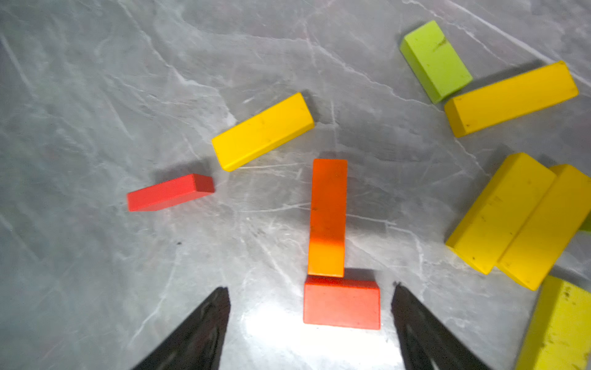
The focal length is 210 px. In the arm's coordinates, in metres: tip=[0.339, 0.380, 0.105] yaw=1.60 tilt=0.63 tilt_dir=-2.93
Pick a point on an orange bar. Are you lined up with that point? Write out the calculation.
Orange bar: pixel (329, 174)
Where the gripper would land if lowered straight down: (315, 263)
Gap right in the picture ≈ 0.012 m
Gap up in the picture ≈ 0.068 m
Picture right, in the arm's axes = (cos(yaw), sin(yaw)) = (cos(1.60), sin(1.60)) = (-0.029, 1.000)
Picture up, in the arm's axes = (-sin(yaw), cos(yaw)) = (-1.000, -0.029)
Move = gap right × picture right + gap up × picture up = 0.012 × (-0.029, 1.000) + 0.068 × (-1.000, -0.029) = (-0.068, 0.010) m
Target = tip + move = (0.339, 0.380) + (-0.068, 0.010) = (0.271, 0.390) m
Distance to move = √((-0.068)² + 0.010²) = 0.069 m
Lined up (within 0.02 m)? 0.069 ≥ 0.02, so no
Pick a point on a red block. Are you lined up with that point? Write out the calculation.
Red block: pixel (191, 187)
Where the gripper would land if lowered straight down: (315, 263)
Gap right in the picture ≈ -0.100 m
Gap up in the picture ≈ 0.056 m
Picture right, in the arm's axes = (cos(yaw), sin(yaw)) = (cos(1.60), sin(1.60)) = (-0.029, 1.000)
Picture up, in the arm's axes = (-sin(yaw), cos(yaw)) = (-1.000, -0.029)
Move = gap right × picture right + gap up × picture up = -0.100 × (-0.029, 1.000) + 0.056 × (-1.000, -0.029) = (-0.053, -0.102) m
Target = tip + move = (0.339, 0.380) + (-0.053, -0.102) = (0.286, 0.278) m
Distance to move = √((-0.053)² + (-0.102)²) = 0.115 m
Lined up (within 0.02 m)? 0.115 ≥ 0.02, so no
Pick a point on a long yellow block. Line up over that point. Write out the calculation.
Long yellow block: pixel (542, 88)
Where the gripper would land if lowered straight down: (315, 263)
Gap right in the picture ≈ 0.183 m
Gap up in the picture ≈ 0.133 m
Picture right, in the arm's axes = (cos(yaw), sin(yaw)) = (cos(1.60), sin(1.60)) = (-0.029, 1.000)
Picture up, in the arm's axes = (-sin(yaw), cos(yaw)) = (-1.000, -0.029)
Move = gap right × picture right + gap up × picture up = 0.183 × (-0.029, 1.000) + 0.133 × (-1.000, -0.029) = (-0.138, 0.179) m
Target = tip + move = (0.339, 0.380) + (-0.138, 0.179) = (0.201, 0.559) m
Distance to move = √((-0.138)² + 0.179²) = 0.226 m
Already lined up (within 0.02 m)? 0.226 ≥ 0.02, so no
